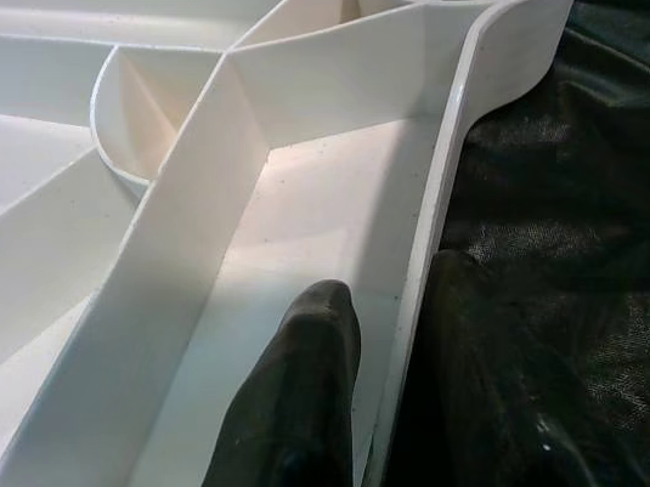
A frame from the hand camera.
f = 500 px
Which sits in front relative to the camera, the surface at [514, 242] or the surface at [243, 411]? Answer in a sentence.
Of the surface at [514, 242] and the surface at [243, 411], the lower depth value goes to the surface at [243, 411].
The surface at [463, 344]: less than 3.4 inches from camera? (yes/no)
Yes.
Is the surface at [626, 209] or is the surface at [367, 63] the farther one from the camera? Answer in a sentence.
Comparing how far the surface at [626, 209] and the surface at [367, 63] are from the camera, the farther is the surface at [367, 63].
